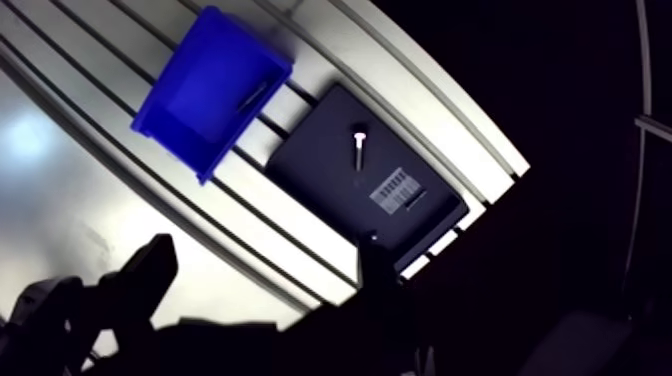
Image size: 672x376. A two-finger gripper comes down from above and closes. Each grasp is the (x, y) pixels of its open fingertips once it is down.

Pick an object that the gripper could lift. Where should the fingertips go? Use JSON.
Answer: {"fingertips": [[344, 149], [376, 147]]}

